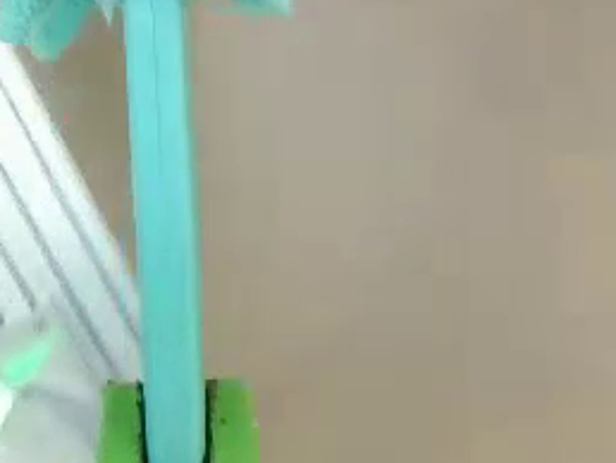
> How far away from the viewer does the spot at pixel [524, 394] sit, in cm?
56.1 centimeters
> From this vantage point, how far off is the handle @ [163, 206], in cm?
12.2 centimeters
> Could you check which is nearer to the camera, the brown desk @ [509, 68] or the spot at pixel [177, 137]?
the spot at pixel [177, 137]
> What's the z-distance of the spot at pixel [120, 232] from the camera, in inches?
19.0 inches
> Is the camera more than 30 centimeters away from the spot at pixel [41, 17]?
no
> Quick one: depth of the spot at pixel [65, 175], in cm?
60.6 centimeters
